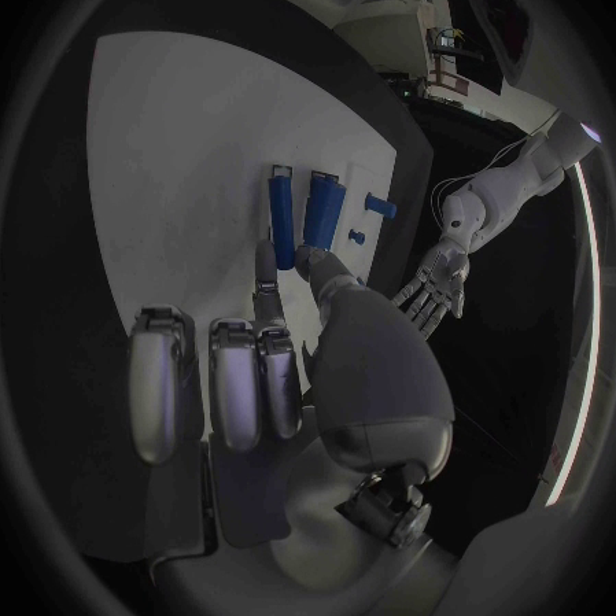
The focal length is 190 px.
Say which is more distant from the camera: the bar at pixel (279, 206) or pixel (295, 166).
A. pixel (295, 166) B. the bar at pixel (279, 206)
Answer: A
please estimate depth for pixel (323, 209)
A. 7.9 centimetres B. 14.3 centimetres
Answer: B
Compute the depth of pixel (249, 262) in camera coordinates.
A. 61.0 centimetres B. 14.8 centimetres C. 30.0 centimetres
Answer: B
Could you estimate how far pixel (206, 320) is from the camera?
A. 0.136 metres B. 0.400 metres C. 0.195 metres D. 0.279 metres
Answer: A
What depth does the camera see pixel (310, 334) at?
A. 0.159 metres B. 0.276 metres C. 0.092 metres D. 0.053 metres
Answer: B
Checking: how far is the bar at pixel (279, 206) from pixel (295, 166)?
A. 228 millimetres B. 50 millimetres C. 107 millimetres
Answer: B
